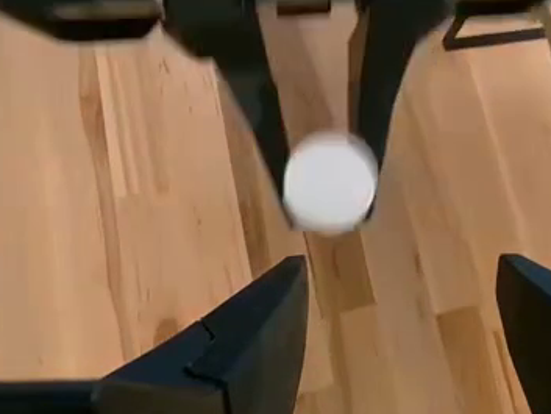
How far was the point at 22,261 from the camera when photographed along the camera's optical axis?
386 mm

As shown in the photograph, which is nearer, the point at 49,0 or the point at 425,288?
the point at 49,0

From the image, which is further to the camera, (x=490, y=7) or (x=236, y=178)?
(x=236, y=178)

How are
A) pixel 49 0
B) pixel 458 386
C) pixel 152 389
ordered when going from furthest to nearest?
1. pixel 458 386
2. pixel 49 0
3. pixel 152 389

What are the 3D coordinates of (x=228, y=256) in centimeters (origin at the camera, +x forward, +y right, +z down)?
(39.0, -3.3, 3.7)

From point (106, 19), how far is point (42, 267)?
0.849ft

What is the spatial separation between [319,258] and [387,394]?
0.371ft

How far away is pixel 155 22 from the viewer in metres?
0.180

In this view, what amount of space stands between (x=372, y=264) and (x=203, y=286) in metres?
0.127

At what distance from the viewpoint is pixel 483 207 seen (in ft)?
1.321

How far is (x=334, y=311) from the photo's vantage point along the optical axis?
38.3 centimetres

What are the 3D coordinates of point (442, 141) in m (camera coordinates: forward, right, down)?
(0.414, 0.142, -0.056)

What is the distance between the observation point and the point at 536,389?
0.273 ft

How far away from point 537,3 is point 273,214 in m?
0.256

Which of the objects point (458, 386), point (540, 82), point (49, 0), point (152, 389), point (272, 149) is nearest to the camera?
point (152, 389)

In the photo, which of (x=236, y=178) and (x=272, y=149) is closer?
(x=272, y=149)

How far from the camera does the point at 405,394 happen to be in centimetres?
37.2

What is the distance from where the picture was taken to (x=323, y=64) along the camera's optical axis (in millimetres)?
424

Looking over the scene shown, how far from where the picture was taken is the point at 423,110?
419 millimetres

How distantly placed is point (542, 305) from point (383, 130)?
118mm

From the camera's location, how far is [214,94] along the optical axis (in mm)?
416

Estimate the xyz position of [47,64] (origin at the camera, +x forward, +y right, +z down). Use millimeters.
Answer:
(417, -172, -109)

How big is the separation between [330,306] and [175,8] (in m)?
0.272
